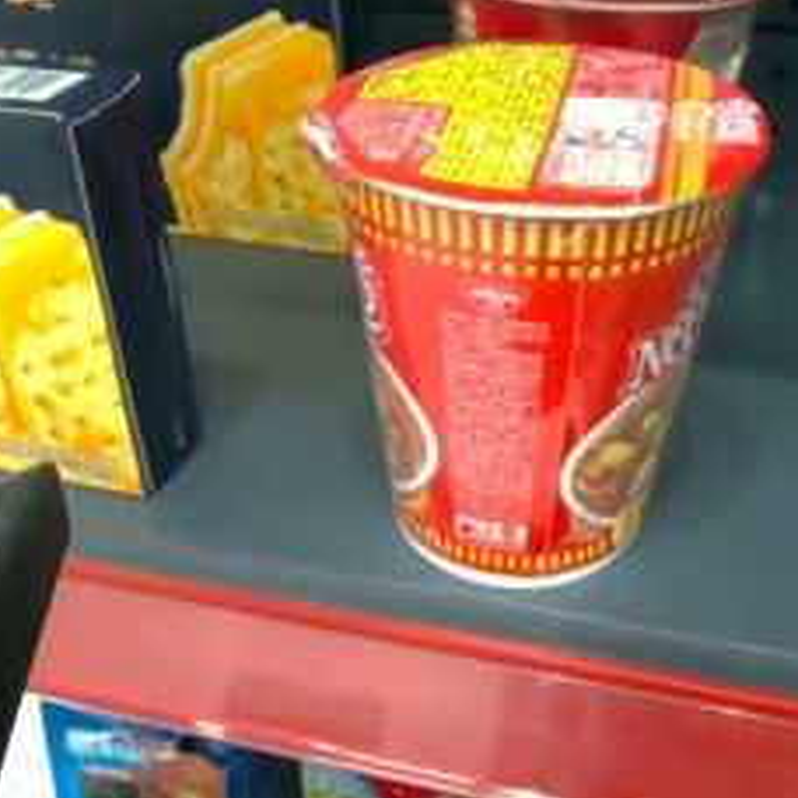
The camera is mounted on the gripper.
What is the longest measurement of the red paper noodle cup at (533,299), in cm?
11.4 cm
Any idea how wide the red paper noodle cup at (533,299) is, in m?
0.074 m
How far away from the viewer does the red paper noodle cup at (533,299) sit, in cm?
21.2 cm
